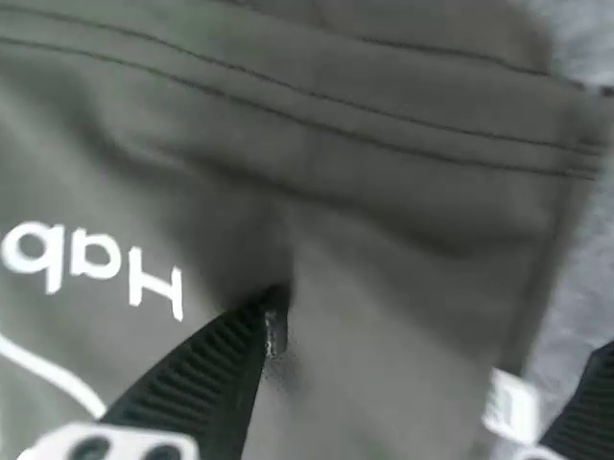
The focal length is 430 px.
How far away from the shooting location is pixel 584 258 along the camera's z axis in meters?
0.131

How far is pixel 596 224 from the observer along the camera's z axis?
126mm

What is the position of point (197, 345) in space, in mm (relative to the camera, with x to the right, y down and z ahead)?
(-25, 28, 103)

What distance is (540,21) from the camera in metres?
0.111

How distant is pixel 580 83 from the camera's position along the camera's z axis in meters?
0.114

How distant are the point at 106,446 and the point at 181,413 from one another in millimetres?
15

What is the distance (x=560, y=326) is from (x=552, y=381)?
0.019m

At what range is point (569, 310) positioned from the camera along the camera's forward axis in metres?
0.138

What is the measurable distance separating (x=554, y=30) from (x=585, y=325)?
9.1 cm

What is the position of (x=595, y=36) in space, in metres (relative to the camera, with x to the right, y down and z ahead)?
(0.075, -0.049, 0.111)

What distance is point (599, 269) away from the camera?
0.133 metres

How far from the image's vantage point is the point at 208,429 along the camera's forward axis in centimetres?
8.1

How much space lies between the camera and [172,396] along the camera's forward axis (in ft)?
0.284
